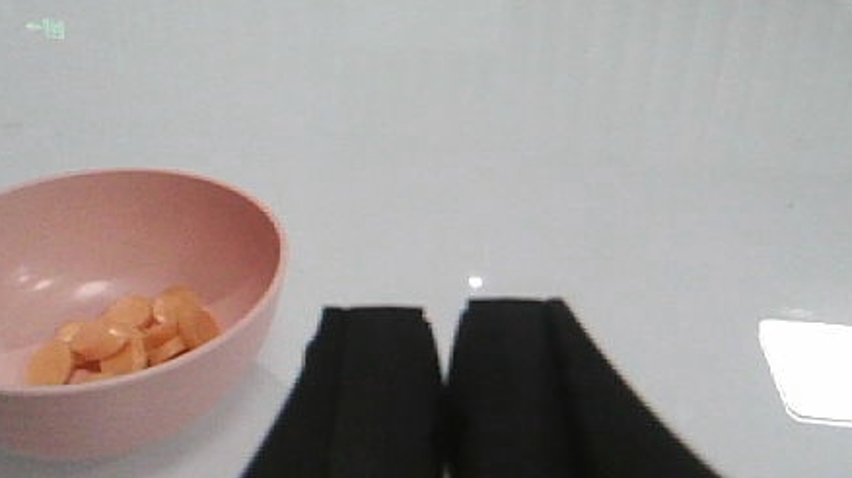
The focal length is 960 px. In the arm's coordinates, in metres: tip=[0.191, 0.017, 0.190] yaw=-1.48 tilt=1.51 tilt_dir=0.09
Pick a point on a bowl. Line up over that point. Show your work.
Bowl: at (35, 257)
Spot straight below the gripper: (446, 376)
Error right in the picture ≈ -0.154 m
Error up in the picture ≈ 0.223 m
Picture right, in the arm's axes = (cos(yaw), sin(yaw)) = (cos(-1.48), sin(-1.48)) = (0.091, -0.996)
Picture up, in the arm's axes = (-sin(yaw), cos(yaw)) = (0.996, 0.091)
Move = error right * picture right + error up * picture up = -0.154 * (0.091, -0.996) + 0.223 * (0.996, 0.091) = (0.208, 0.174) m
New position = tip + move = (0.191, 0.017) + (0.208, 0.174) = (0.399, 0.191) m
Distance to move = sqrt(0.208^2 + 0.174^2) = 0.271 m
Lined up already (within 0.02 m)? 0.271 >= 0.02, so no
